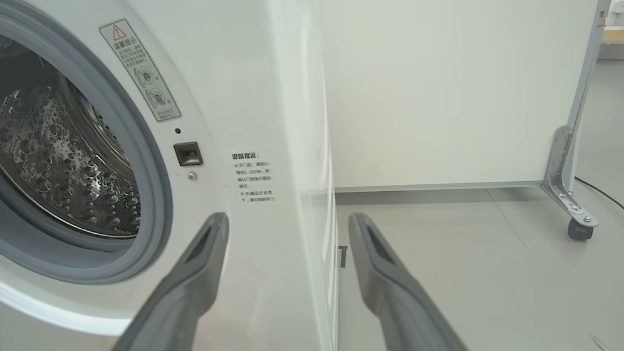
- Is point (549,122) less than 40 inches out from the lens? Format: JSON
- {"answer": true}
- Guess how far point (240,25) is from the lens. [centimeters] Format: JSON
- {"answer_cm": 20.3}
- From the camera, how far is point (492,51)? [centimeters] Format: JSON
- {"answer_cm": 76.3}
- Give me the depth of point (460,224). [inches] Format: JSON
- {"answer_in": 34.3}
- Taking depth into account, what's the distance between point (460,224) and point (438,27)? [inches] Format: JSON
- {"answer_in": 19.2}
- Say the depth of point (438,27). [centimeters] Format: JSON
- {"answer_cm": 75.1}
